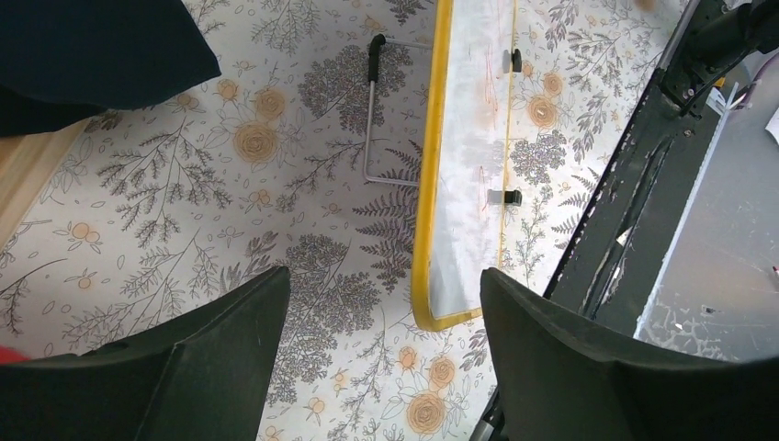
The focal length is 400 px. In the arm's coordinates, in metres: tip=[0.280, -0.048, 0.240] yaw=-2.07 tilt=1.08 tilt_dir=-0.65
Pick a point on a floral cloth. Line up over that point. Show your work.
Floral cloth: pixel (207, 188)
Where the gripper would land: (321, 290)
Offset right in the picture: about -0.104 m
Offset up in the picture: about 0.088 m
Picture right, in the arm's axes = (cos(yaw), sin(yaw)) = (cos(-2.07), sin(-2.07)) = (-0.479, -0.878)
Picture up, in the arm's axes = (-sin(yaw), cos(yaw)) = (0.878, -0.479)
Move = offset right * picture right + offset up * picture up = -0.104 * (-0.479, -0.878) + 0.088 * (0.878, -0.479) = (0.127, 0.049) m
New position = tip + move = (0.280, -0.048) + (0.127, 0.049) = (0.407, 0.001) m
Distance to move = sqrt(0.127^2 + 0.049^2) = 0.136 m
Lined up before the move (within 0.02 m)? 0.136 >= 0.02, so no
